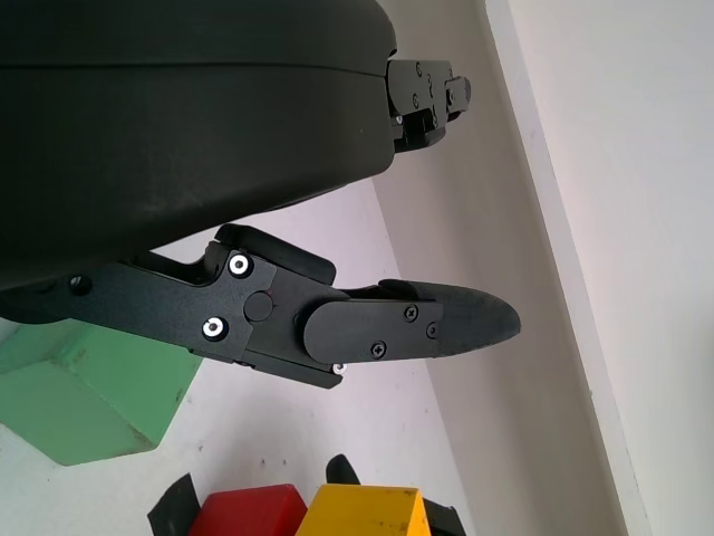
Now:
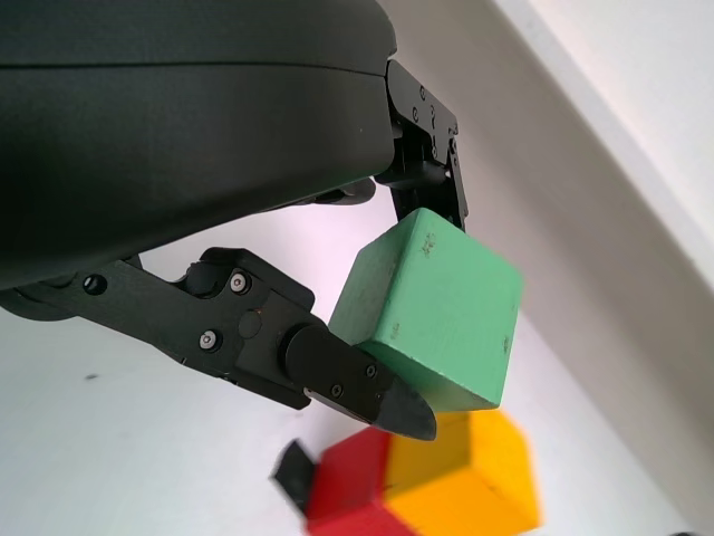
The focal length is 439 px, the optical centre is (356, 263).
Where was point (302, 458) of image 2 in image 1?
[189, 497]
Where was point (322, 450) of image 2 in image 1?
[210, 494]
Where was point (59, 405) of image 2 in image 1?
out of view
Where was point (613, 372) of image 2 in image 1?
[484, 471]
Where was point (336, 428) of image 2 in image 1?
[230, 471]
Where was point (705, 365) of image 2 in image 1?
[562, 487]
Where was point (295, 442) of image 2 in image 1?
[188, 478]
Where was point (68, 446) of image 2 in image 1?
out of view
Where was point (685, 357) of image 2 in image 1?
[548, 475]
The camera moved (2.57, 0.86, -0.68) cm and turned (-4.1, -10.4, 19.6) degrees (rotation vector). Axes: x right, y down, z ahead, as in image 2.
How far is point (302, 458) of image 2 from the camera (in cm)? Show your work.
In image 1: (189, 497)
Lens distortion: small
With the camera's turn undone = (189, 497) rotated by (4.1, 10.4, -19.6) degrees = (353, 478)
Shift in x = 353 - 302 = 51 px
Pixels from centre = 353 - 356 = -3 px
Depth = (focal length * move right - pixels from centre * move ahead) / shift = (439 * 2.57 - (-3) * (-0.68)) / 51 = (1128.23 - 2.04) / 51 = 1126.19 / 51 = 22.1 cm
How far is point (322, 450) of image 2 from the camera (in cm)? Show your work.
In image 1: (210, 494)
Lens distortion: small
With the camera's turn undone = (210, 494) rotated by (4.1, 10.4, -19.6) degrees = (371, 470)
Shift in x = 371 - 322 = 49 px
Pixels from centre = 371 - 356 = 15 px
Depth = (focal length * move right - pixels from centre * move ahead) / shift = (439 * 2.57 - 15 * (-0.68)) / 49 = (1128.23 - (-10.2)) / 49 = 1138.43 / 49 = 23.2 cm
